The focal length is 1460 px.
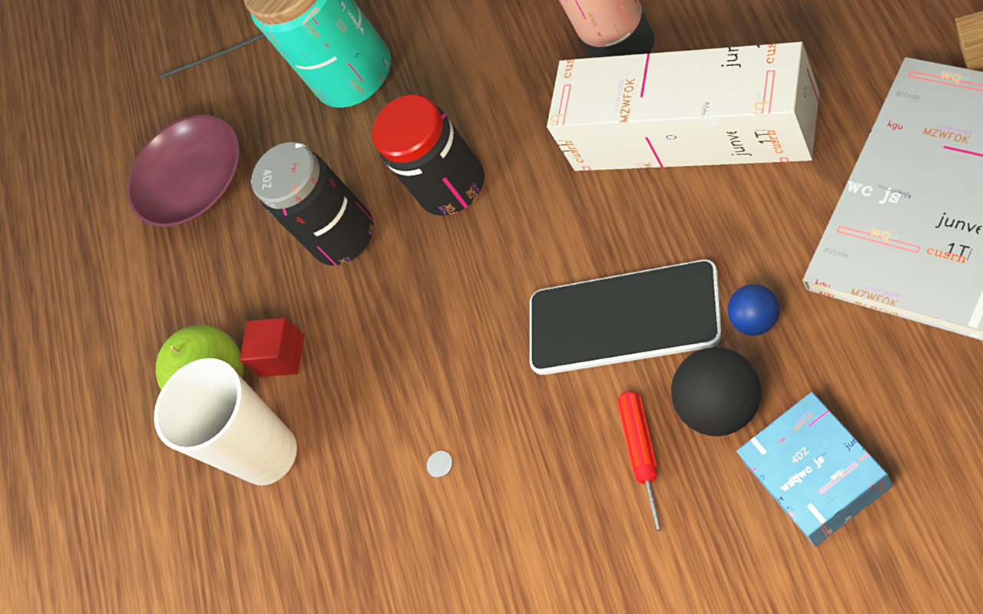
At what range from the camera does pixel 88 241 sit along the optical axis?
146.2 cm

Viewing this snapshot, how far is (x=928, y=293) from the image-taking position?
42.57 inches

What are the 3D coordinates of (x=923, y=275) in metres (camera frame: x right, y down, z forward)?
(0.321, -0.024, 1.089)

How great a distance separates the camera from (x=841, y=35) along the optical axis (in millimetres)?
1232

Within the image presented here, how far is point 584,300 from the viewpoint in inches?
47.33

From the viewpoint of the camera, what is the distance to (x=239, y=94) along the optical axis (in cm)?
147.4

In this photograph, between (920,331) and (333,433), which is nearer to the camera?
(920,331)

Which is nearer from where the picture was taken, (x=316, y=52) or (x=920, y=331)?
(x=920, y=331)

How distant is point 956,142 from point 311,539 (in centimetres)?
60.4

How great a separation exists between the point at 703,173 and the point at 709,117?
75mm

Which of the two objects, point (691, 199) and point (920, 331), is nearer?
point (920, 331)

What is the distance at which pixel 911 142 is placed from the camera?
1.142 m

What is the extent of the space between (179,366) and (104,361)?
0.532ft

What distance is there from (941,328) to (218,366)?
0.565 meters

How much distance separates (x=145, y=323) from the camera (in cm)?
138.5

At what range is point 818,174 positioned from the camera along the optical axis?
3.875 ft

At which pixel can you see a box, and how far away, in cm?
(686, 108), 116.9 cm

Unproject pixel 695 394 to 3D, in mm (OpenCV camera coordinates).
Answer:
(148, 64, 1066)
